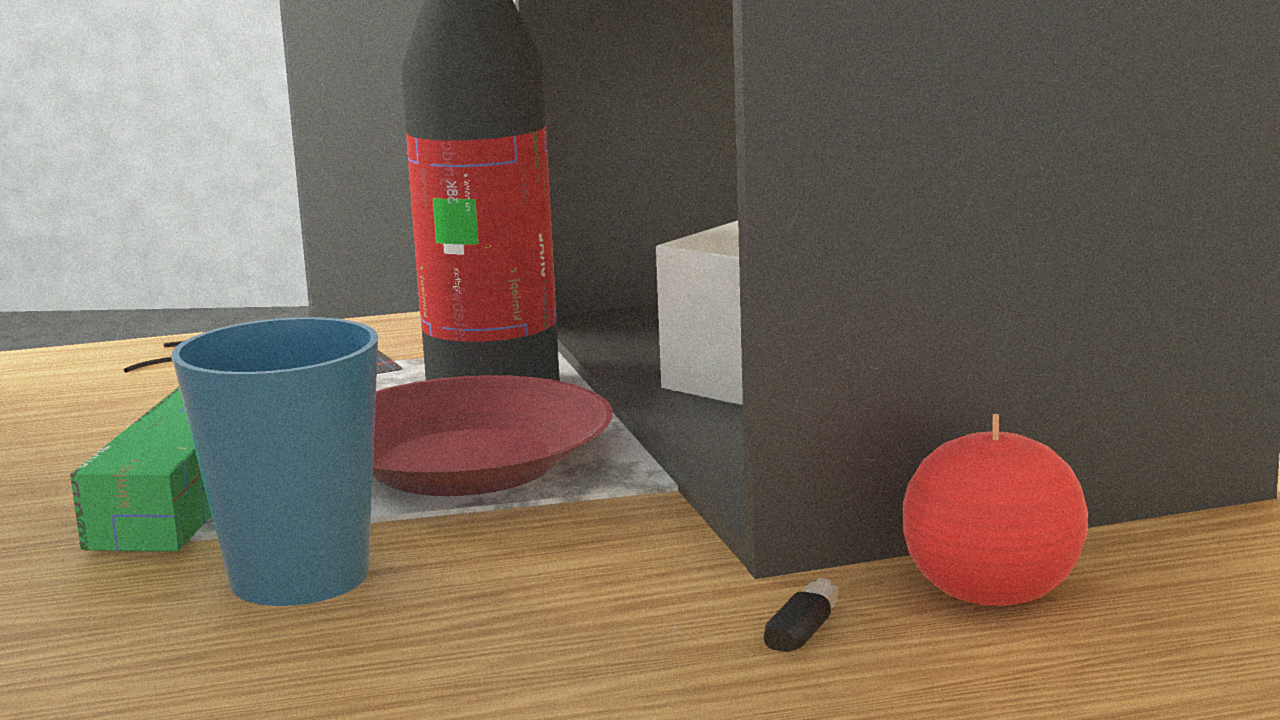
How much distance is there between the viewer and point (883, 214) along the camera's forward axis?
28.46 inches

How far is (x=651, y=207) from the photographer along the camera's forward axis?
1.14 metres

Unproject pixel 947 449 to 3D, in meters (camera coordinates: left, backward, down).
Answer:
(-0.123, -0.710, 0.036)

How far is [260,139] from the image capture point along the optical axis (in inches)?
168.55

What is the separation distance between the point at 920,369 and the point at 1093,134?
0.12 metres

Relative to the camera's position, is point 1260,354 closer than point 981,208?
No

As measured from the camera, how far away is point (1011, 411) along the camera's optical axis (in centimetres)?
76.4

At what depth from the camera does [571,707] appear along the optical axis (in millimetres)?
648

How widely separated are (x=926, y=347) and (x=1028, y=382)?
0.05 m

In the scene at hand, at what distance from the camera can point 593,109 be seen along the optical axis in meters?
1.11

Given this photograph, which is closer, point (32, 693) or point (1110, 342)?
point (32, 693)

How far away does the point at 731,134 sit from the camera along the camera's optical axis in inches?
44.75

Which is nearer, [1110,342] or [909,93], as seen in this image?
[909,93]

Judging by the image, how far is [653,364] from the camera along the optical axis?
3.354ft

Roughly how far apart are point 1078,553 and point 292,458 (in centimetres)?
31.6

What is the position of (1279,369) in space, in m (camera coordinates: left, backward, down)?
(-0.286, -0.796, 0.004)

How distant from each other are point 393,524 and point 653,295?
0.36 metres
